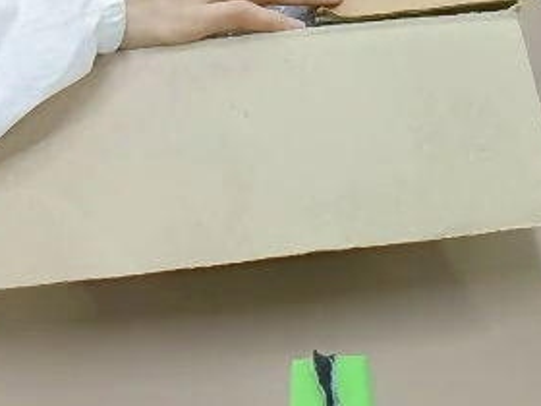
(1) Work out how far the spot at pixel (402, 341) is from the camera's viewpoint. Answer in centimeters.
Solution: 38.5
(2) Estimate how far from the lens the spot at pixel (203, 314) is. Answer in centimeters.
Solution: 40.1
(3) How far is the spot at pixel (140, 116) from the spot at pixel (342, 289)? Answer in centimeters.
Solution: 15.2
(4) Depth reading at the spot at pixel (87, 182)? Answer in centimeters.
Solution: 35.3
(5) Estimate how far from the lens the spot at pixel (140, 116) is. Answer in centimeters.
Solution: 36.2
(6) Give me the depth of the spot at pixel (342, 289). Answer in centimeters.
Solution: 40.5
